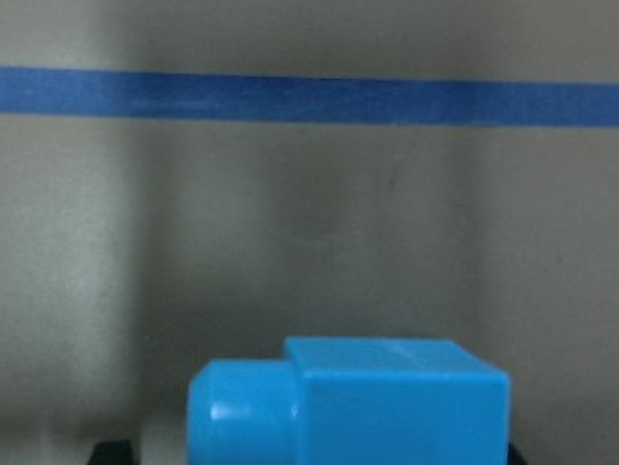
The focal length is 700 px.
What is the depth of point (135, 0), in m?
0.15
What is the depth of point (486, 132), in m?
0.16
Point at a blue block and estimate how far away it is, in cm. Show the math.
Position in the image: (378, 437)
Edges: (189, 455), (506, 455)
Apparent span = 506 - 189 = 317 px
True span ≈ 5.7 cm
Distance = focal length · true span / apparent span = 700 · 5.7 / 317 = 12.6 cm
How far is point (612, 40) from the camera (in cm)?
15.8
